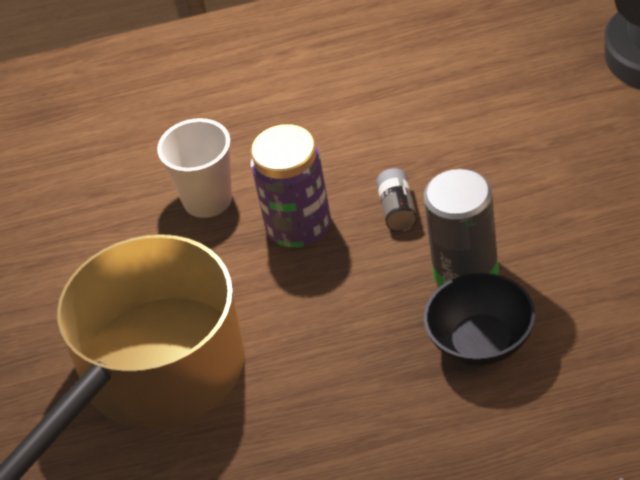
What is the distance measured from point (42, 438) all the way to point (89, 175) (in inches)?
17.87

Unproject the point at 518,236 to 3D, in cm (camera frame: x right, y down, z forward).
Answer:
(20.4, -0.4, 183.5)

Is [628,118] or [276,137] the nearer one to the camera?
[276,137]

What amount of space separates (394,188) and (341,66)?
0.242 m

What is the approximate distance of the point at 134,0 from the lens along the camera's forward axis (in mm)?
3414

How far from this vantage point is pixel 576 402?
168.5 cm

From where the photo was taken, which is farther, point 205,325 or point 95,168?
point 95,168

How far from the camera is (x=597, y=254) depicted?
5.922 feet

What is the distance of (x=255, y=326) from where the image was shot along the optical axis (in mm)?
1799

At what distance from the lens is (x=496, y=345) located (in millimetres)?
1738

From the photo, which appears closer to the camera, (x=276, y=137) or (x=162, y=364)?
(x=162, y=364)

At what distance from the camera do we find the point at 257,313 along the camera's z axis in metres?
1.810

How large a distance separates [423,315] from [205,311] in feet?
0.730

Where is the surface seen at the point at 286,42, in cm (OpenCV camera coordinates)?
(-3.9, -23.1, 208.4)

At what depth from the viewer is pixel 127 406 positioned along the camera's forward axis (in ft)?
5.597

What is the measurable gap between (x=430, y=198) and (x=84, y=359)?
364 mm

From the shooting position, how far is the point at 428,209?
5.634ft
